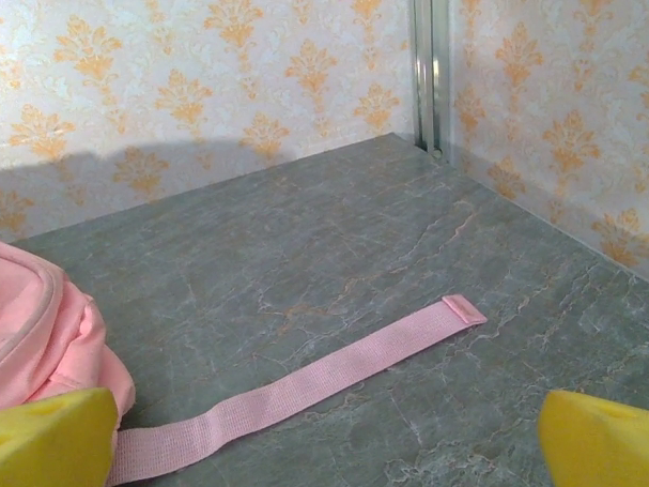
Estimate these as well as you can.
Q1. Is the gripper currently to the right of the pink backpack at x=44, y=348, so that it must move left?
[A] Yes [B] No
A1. [A] Yes

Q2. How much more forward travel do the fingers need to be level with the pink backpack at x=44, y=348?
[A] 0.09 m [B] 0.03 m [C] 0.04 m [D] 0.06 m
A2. [A] 0.09 m

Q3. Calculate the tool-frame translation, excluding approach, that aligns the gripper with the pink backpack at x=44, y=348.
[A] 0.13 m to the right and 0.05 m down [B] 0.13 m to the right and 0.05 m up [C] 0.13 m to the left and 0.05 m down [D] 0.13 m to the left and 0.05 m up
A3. [C] 0.13 m to the left and 0.05 m down

